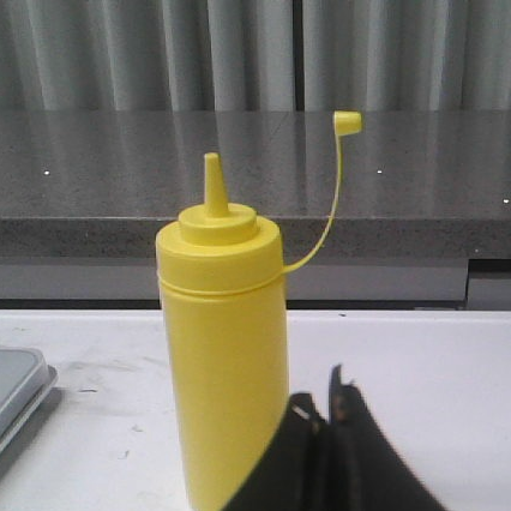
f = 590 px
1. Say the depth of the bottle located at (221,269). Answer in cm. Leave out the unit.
26.7
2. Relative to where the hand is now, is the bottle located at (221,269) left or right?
left
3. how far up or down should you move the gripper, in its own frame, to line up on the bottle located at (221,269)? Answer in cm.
2.1 down
